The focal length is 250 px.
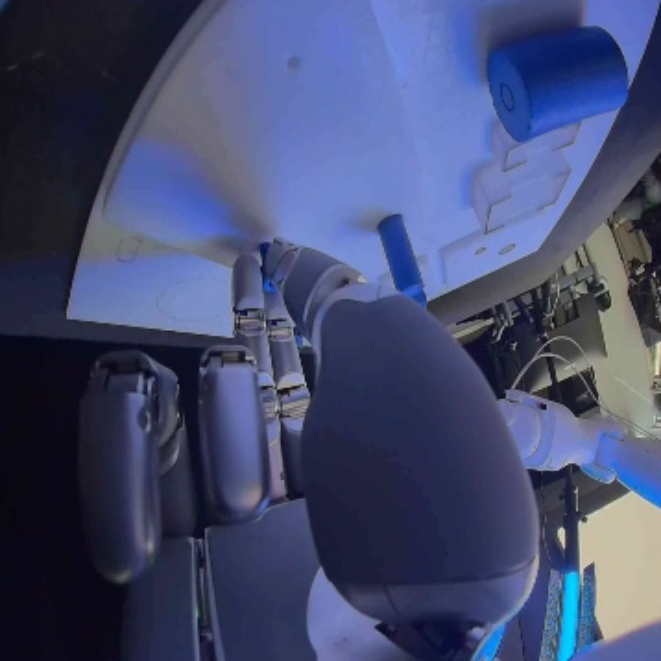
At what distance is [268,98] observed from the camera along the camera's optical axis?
0.073 metres

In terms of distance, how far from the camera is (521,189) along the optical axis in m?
0.127

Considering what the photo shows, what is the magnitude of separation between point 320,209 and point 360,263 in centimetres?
7.3

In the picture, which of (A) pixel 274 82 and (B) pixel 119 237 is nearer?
(A) pixel 274 82

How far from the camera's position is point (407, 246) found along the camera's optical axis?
0.442ft

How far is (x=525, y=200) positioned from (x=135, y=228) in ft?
0.774

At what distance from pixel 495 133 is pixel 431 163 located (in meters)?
0.041

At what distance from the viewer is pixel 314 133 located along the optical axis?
9.2 centimetres

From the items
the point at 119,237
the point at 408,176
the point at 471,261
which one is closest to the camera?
the point at 119,237

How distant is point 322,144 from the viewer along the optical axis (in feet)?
0.320

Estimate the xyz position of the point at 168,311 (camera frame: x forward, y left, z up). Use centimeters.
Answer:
(17.0, 12.5, 1.4)

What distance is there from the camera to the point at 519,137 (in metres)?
0.075

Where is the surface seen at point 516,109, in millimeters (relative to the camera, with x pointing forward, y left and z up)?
(69, -74, 72)

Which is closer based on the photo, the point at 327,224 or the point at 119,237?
the point at 119,237

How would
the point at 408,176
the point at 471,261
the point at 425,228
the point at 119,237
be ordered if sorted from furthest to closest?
the point at 471,261, the point at 425,228, the point at 408,176, the point at 119,237

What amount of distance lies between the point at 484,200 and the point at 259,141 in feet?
0.454

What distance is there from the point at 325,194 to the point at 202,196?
0.062 meters

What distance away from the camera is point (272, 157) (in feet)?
0.315

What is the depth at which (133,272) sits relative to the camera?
4.74 inches

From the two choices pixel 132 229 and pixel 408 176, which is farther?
pixel 408 176

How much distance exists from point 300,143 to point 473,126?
0.291 feet

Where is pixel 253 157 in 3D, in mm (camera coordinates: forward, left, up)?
(93, 32, 58)

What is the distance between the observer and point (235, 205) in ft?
0.366
